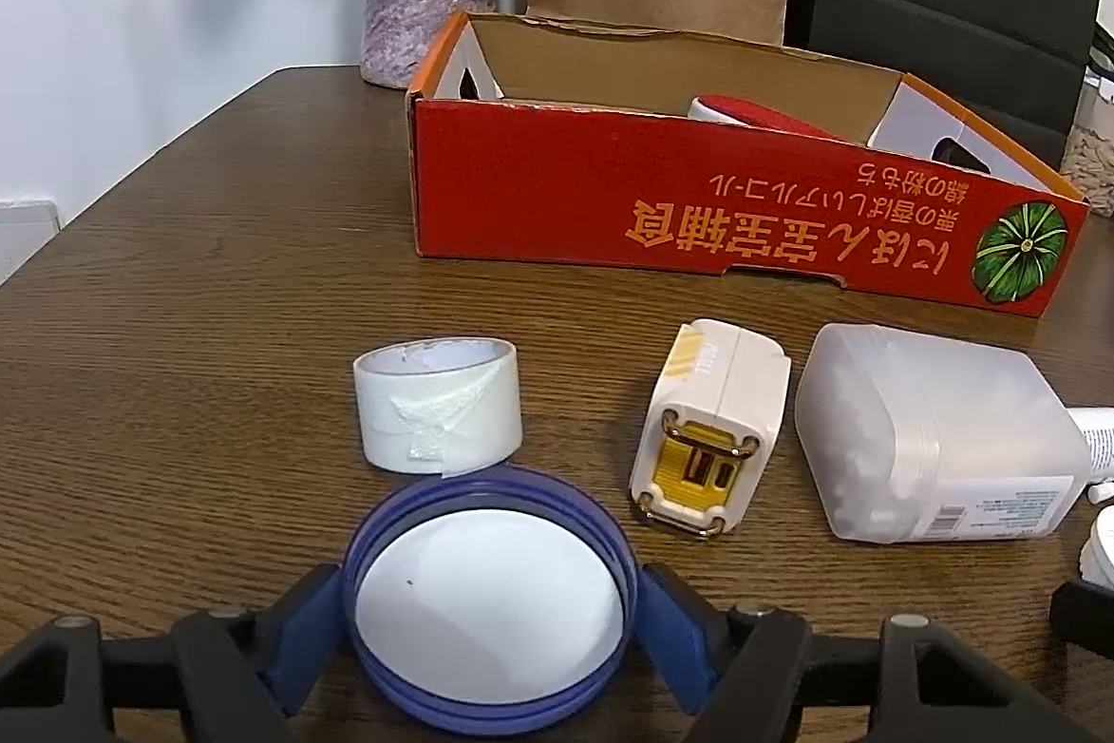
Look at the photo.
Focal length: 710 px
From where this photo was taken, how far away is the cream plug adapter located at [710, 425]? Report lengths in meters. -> 0.163 meters
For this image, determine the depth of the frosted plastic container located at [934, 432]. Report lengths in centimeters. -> 16.0 centimeters
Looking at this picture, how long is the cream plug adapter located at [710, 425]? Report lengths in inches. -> 2.2 inches
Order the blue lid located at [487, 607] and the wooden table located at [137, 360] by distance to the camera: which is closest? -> the blue lid
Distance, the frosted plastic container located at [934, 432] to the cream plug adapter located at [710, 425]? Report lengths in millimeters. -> 64 millimeters
